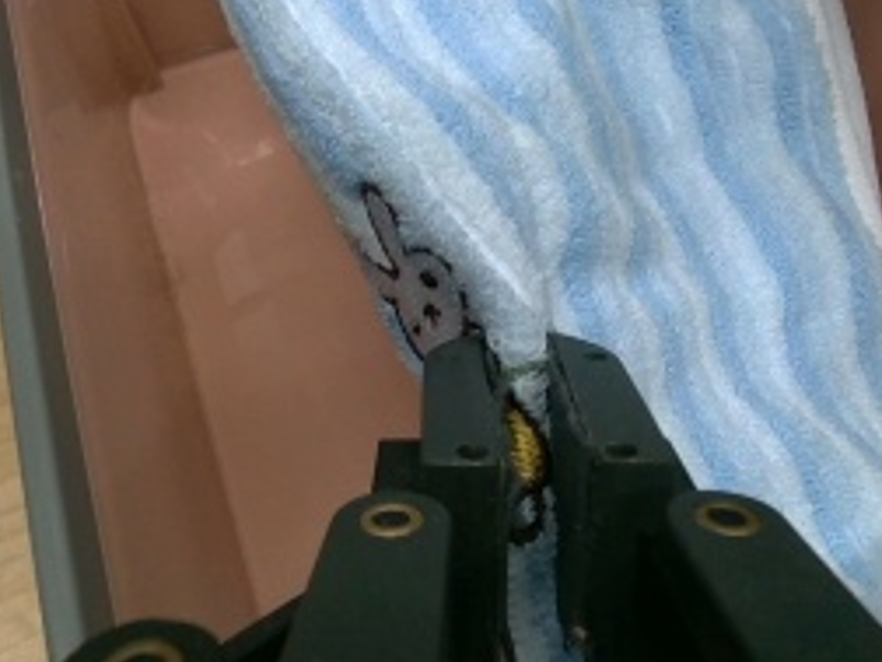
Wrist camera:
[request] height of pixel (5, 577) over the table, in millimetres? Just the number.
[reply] 0
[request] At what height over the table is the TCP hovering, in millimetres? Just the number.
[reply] 81
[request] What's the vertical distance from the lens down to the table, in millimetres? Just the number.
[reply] 185
